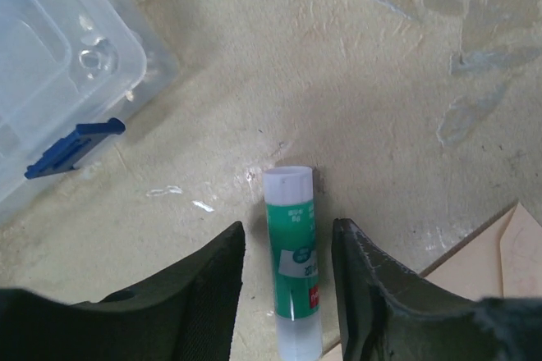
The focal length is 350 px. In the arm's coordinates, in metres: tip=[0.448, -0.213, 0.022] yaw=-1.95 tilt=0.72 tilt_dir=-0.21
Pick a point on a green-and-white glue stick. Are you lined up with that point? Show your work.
Green-and-white glue stick: at (294, 254)
Spot straight below the gripper: (294, 225)
Gap right in the picture ~ 0.002 m
Gap up in the picture ~ -0.008 m
Picture right, in the arm's axes = (cos(yaw), sin(yaw)) = (cos(-1.95), sin(-1.95)) = (-0.370, -0.929)
Picture up, in the arm's axes = (-sin(yaw), cos(yaw)) = (0.929, -0.370)
Move = gap right * picture right + gap up * picture up = 0.002 * (-0.370, -0.929) + (-0.008) * (0.929, -0.370) = (-0.008, 0.001) m
Target = tip + move = (0.448, -0.213) + (-0.008, 0.001) = (0.440, -0.212) m
Length of the move = sqrt((-0.008)**2 + 0.001**2) = 0.008 m
Lined up (within 0.02 m)? 0.008 < 0.02, so yes
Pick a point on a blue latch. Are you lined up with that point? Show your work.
Blue latch: at (71, 148)
Spot straight below the gripper: (294, 225)
Gap right in the picture ~ -0.068 m
Gap up in the picture ~ 0.034 m
Picture right, in the arm's axes = (cos(yaw), sin(yaw)) = (cos(-1.95), sin(-1.95)) = (-0.370, -0.929)
Picture up, in the arm's axes = (-sin(yaw), cos(yaw)) = (0.929, -0.370)
Move = gap right * picture right + gap up * picture up = -0.068 * (-0.370, -0.929) + 0.034 * (0.929, -0.370) = (0.057, 0.051) m
Target = tip + move = (0.448, -0.213) + (0.057, 0.051) = (0.505, -0.162) m
Length of the move = sqrt(0.057**2 + 0.051**2) = 0.076 m
Lined up (within 0.02 m)? 0.076 >= 0.02, so no
